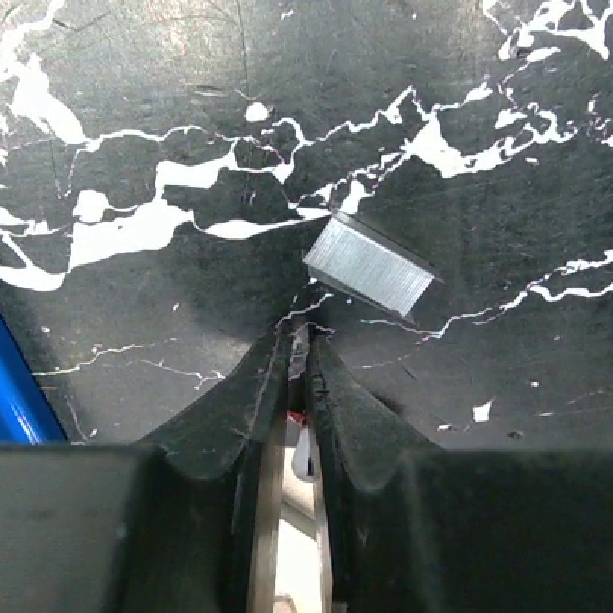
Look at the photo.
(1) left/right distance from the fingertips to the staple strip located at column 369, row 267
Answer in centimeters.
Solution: 1.7 right
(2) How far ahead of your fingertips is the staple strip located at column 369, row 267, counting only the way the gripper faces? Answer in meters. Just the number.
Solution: 0.009
